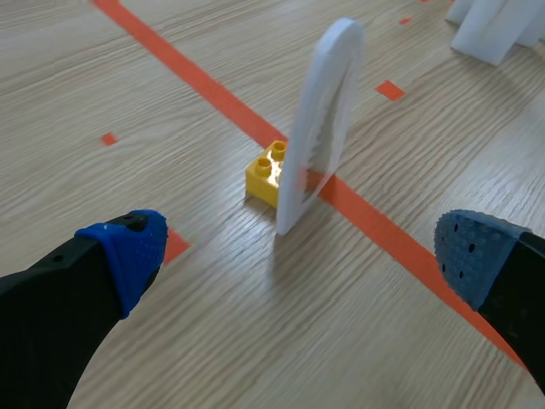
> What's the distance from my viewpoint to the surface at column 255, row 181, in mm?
about 194 mm
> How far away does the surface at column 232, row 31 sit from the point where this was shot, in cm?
about 29.8 cm
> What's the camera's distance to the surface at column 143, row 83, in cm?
about 25.2 cm
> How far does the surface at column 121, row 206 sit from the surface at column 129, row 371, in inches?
about 3.6 in
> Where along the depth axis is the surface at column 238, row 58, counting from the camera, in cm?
about 27.8 cm
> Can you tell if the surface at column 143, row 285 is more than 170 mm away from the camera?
no
